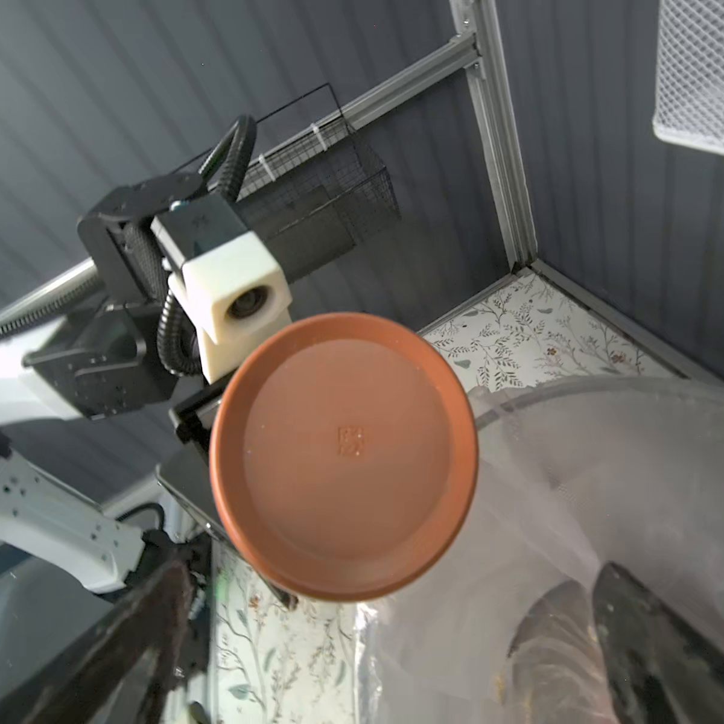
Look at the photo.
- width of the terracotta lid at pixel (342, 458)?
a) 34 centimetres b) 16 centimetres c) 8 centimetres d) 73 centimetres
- c) 8 centimetres
